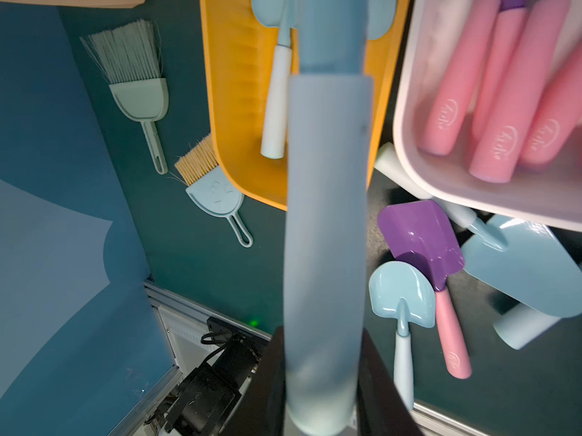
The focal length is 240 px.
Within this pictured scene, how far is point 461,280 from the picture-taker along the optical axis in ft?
0.810

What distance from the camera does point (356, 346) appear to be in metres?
0.071

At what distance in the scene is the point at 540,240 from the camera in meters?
0.190

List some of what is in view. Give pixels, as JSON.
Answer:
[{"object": "pale blue plastic toy shovel", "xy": [325, 226]}]

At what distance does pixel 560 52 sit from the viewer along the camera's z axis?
140mm

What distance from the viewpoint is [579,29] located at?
0.435 ft

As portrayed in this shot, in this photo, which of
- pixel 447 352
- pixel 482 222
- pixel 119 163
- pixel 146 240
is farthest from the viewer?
pixel 146 240

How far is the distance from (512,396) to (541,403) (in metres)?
0.025

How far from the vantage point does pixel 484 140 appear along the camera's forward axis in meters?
0.153

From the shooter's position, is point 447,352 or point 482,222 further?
point 447,352

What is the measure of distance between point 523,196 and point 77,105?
606 millimetres

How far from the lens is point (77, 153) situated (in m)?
0.452

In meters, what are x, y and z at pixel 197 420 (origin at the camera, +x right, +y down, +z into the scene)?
(-0.132, 0.272, 0.378)

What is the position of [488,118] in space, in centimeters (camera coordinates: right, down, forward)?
(13.5, -6.3, 15.4)

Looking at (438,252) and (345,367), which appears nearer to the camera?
(345,367)

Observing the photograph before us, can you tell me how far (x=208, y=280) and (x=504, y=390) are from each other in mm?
458

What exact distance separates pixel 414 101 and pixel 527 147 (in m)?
0.085

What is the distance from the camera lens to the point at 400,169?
210mm
